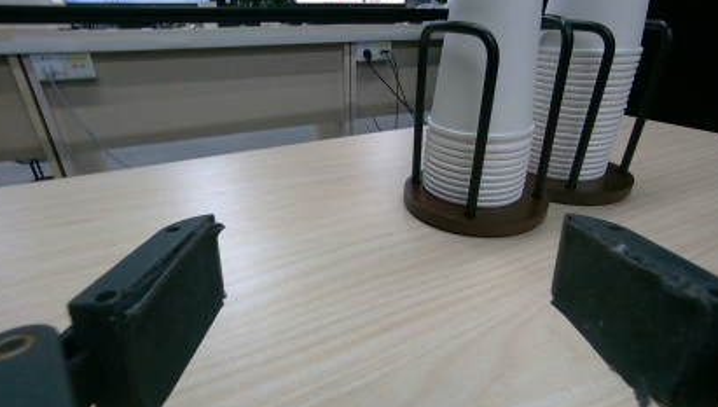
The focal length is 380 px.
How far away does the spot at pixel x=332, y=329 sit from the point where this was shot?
18.5cm
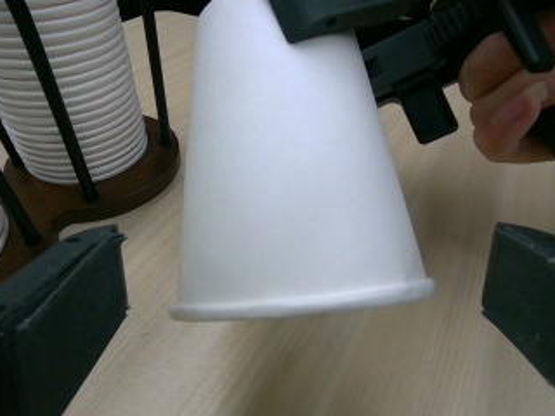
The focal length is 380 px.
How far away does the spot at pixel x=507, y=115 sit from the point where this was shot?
12.8cm
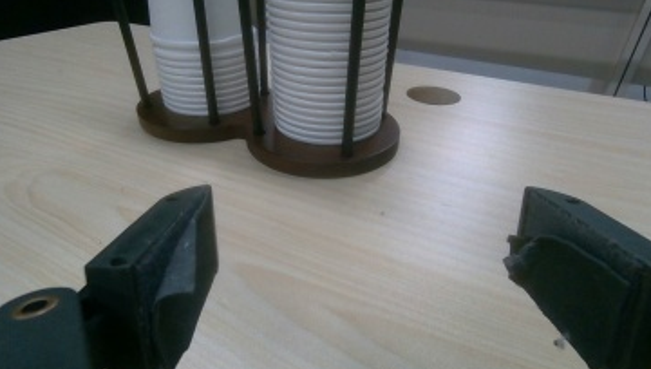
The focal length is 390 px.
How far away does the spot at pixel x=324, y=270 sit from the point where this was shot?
17.5cm
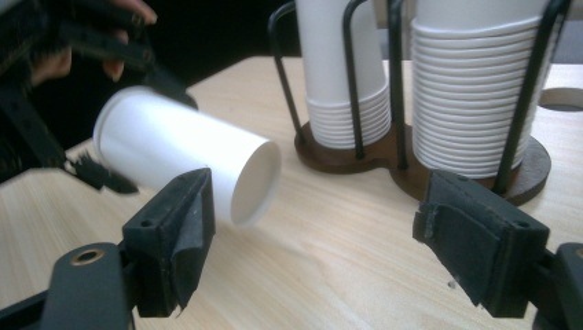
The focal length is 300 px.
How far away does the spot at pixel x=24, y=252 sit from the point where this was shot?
26.7cm
